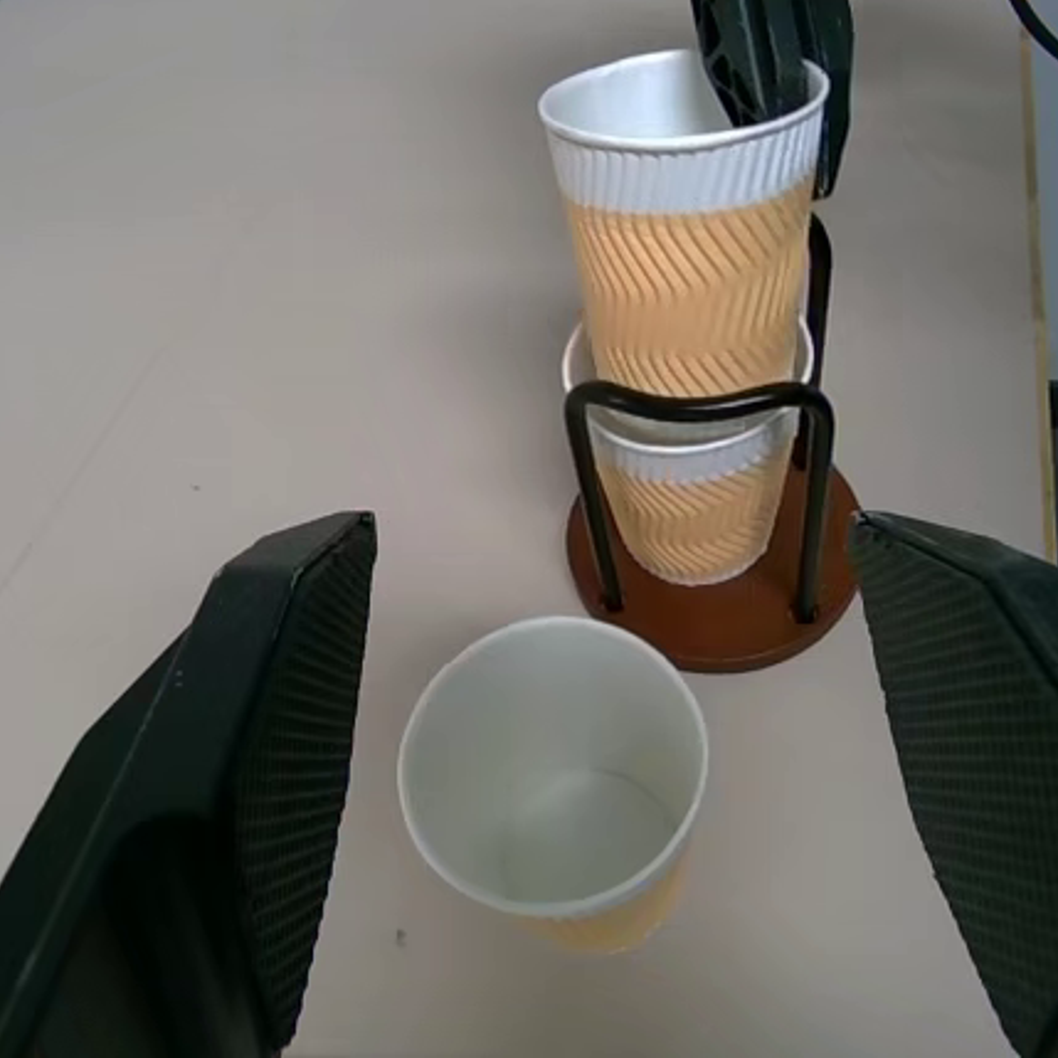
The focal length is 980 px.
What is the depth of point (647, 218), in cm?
22.0
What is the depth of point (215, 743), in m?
0.06
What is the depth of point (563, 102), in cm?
24.3
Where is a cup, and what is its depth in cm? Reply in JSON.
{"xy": [686, 205], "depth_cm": 21.5}
